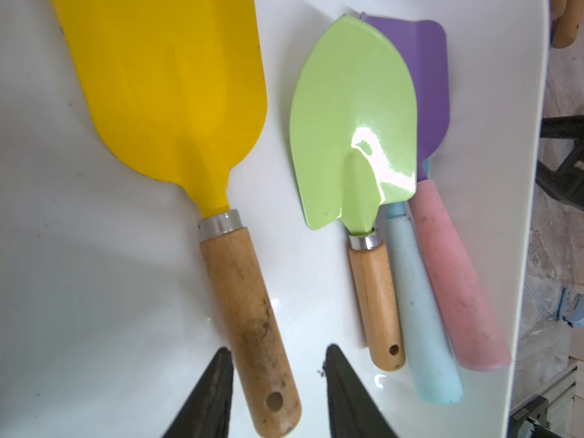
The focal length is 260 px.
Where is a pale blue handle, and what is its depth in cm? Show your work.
Pixel: (432, 362)
Edge pixels: (399, 309), (435, 300)
Size in the image = √((435 − 399)² + (309 − 300)²) = 37 px
Real size ≈ 2.1 cm
Distance from the camera = focal length × real size / size in the image = 260 × 2.1 / 37 = 14.8 cm
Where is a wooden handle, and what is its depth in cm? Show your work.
Pixel: (229, 257)
Edge pixels: (229, 341), (277, 327)
Size in the image = √((277 − 229)² + (341 − 327)²) = 50 px
Real size ≈ 2.0 cm
Distance from the camera = focal length × real size / size in the image = 260 × 2.0 / 50 = 10.4 cm
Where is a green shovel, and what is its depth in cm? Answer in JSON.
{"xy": [354, 114], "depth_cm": 13.5}
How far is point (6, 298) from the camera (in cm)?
8.7
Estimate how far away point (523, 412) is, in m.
0.363
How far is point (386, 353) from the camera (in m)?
0.163
